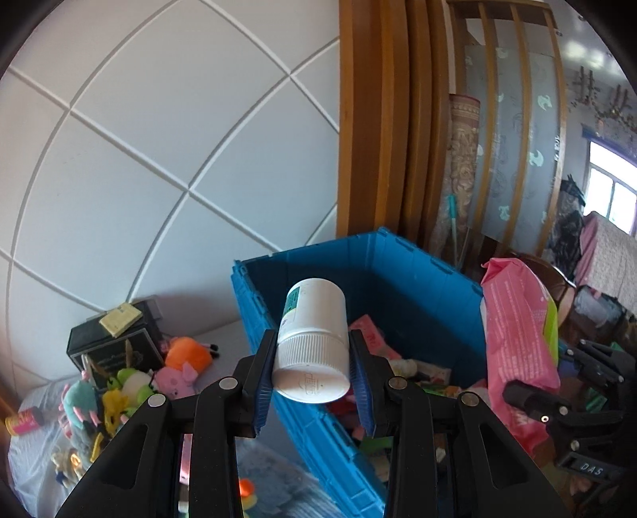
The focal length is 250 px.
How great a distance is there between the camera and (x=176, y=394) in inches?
18.68

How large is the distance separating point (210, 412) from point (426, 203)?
1023mm

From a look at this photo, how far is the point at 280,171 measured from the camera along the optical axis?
2.188 feet

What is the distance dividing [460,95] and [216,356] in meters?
1.43

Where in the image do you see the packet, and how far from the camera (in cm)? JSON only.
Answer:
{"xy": [517, 342], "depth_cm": 10.5}

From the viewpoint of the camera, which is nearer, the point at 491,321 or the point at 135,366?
the point at 491,321

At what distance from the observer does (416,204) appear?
839 millimetres

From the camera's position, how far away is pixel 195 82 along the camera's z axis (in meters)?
0.41

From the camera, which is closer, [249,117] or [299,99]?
[249,117]

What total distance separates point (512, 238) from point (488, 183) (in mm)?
343

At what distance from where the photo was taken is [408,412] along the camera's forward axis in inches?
2.53

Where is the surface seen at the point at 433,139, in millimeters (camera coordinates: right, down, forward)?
(456, -509, 761)

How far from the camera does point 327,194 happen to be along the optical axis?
79.6 cm

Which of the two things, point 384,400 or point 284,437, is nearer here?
point 384,400

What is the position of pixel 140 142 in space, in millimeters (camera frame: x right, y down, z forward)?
(-412, -307, 414)

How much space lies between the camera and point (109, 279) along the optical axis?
498mm

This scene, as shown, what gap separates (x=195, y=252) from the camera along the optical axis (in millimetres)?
627

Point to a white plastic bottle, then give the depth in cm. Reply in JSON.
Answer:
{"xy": [313, 339], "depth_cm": 9.7}

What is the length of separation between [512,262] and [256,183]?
2.118ft

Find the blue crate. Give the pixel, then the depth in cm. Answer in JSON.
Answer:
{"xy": [418, 287], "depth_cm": 55.9}
